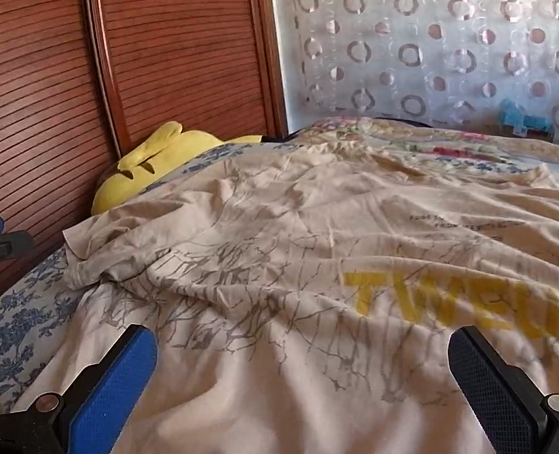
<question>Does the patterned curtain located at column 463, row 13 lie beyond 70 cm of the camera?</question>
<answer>Yes.</answer>
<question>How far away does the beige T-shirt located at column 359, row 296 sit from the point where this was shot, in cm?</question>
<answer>Approximately 21.8 cm.</answer>
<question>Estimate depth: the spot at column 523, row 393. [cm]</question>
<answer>Approximately 6.1 cm.</answer>
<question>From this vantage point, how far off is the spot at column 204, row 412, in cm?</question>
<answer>Approximately 15.1 cm.</answer>
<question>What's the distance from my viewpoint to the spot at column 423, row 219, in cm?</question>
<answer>Approximately 27.2 cm.</answer>
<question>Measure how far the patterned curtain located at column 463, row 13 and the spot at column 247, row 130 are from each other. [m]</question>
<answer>Approximately 1.403 m.</answer>
